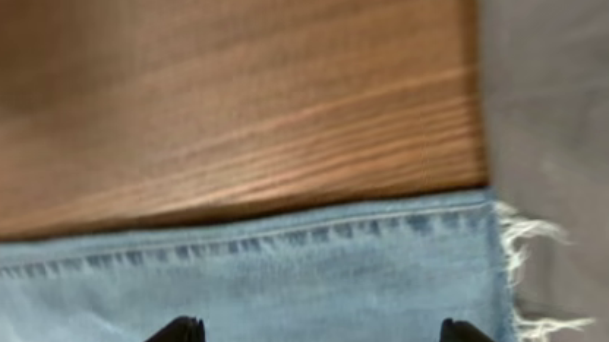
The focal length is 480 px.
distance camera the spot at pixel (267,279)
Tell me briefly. The z-distance from the camera to the spot at pixel (267,279) is 241 millimeters.
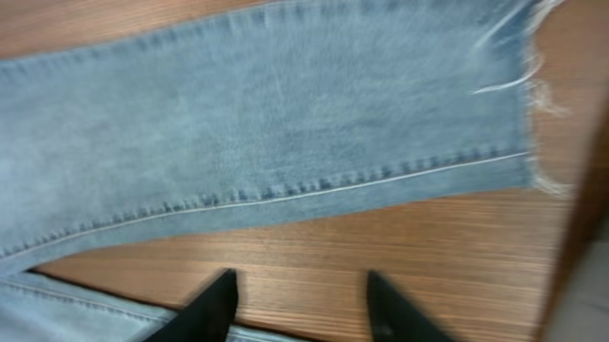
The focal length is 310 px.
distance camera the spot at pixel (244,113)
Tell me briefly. The z-distance from the camera to the spot at pixel (244,113) is 241 millimeters.
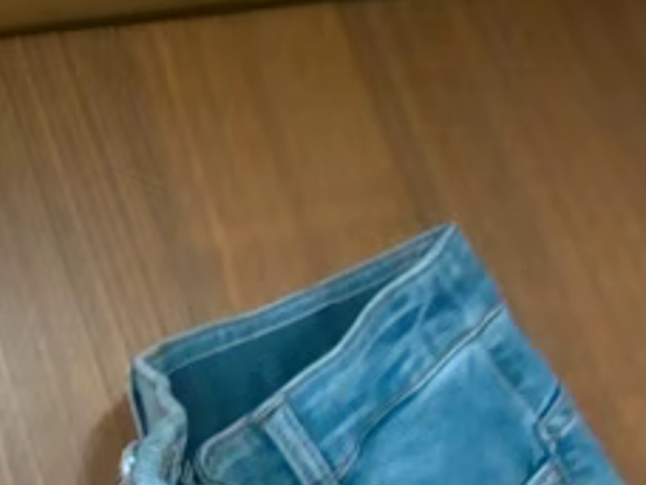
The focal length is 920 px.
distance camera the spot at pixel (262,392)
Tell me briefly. The z-distance from the camera to the spot at pixel (262,392) is 342 millimeters.
